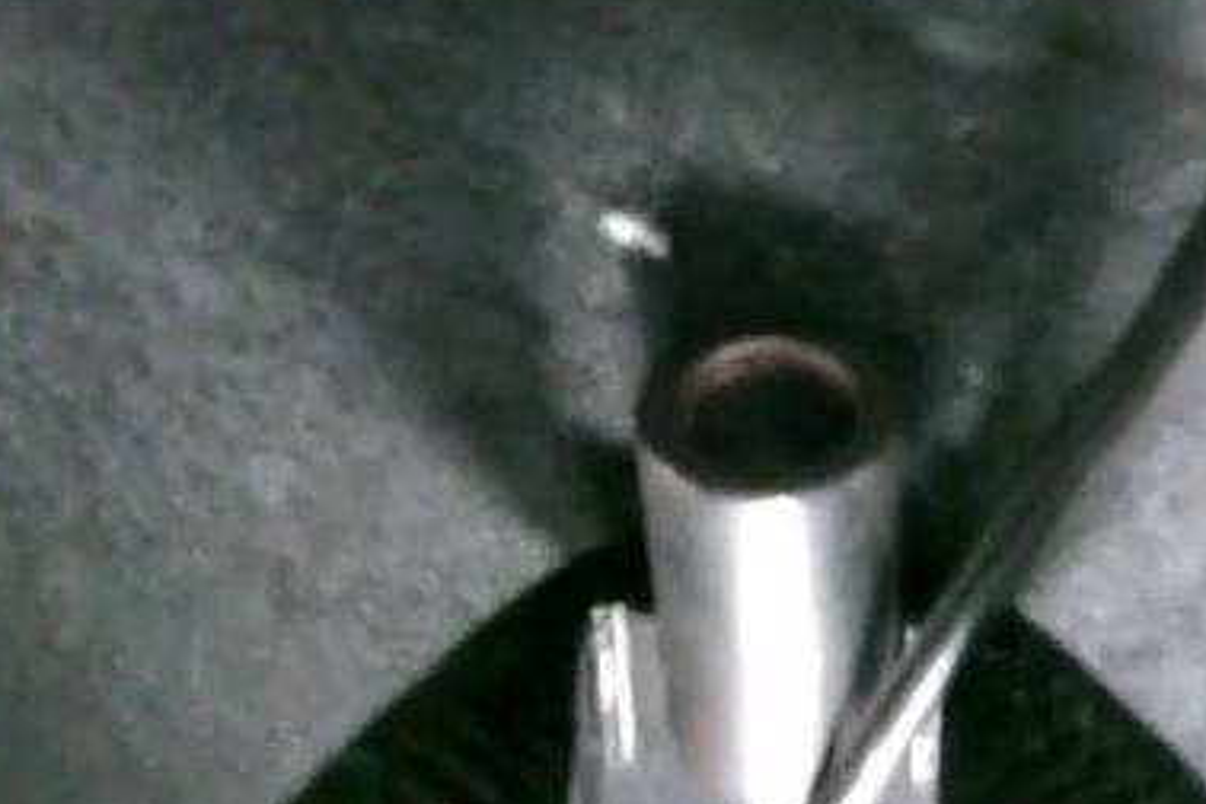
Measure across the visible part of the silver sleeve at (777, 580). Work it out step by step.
Actual size ≈ 1.9 cm
Opposite edges: (653, 571), (895, 589)
Size in pixels = √((895 - 653)² + (589 - 571)²) = 243 px
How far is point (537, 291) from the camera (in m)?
0.126
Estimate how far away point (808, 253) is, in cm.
11.8
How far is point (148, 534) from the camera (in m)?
0.160
